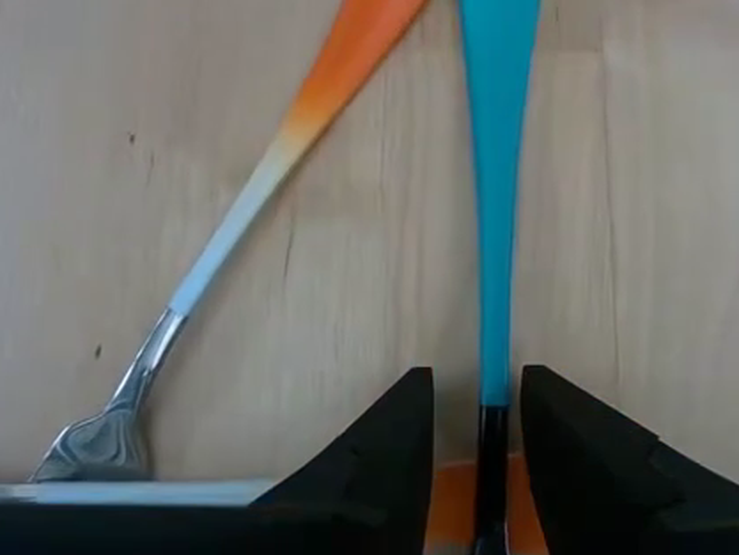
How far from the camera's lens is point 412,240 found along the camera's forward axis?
11.8 cm

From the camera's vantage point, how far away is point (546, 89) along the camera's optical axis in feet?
0.398

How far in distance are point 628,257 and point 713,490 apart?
0.062 m

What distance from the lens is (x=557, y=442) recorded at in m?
0.081

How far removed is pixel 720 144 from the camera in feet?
0.374

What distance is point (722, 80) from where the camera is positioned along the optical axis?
0.117 meters

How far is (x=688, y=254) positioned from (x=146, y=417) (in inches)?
4.43

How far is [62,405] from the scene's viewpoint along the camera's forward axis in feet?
0.391

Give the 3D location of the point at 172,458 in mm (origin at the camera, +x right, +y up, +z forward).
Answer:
(-38, -35, 114)

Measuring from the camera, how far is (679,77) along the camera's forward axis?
0.118m

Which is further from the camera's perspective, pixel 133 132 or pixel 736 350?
pixel 133 132

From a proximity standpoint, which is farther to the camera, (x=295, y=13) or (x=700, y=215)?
(x=295, y=13)

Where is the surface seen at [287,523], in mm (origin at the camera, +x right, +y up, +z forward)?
(-5, -15, 35)

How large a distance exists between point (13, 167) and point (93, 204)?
0.021 metres

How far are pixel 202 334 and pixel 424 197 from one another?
0.053 metres

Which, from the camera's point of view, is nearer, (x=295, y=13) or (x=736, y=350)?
(x=736, y=350)

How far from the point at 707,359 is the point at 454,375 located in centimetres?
4.9

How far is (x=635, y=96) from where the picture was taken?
11.8cm

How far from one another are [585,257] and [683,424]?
3.7 cm

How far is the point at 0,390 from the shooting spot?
12.1cm

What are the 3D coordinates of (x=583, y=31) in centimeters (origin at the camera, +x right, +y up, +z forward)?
(4.7, 5.4, 12.3)
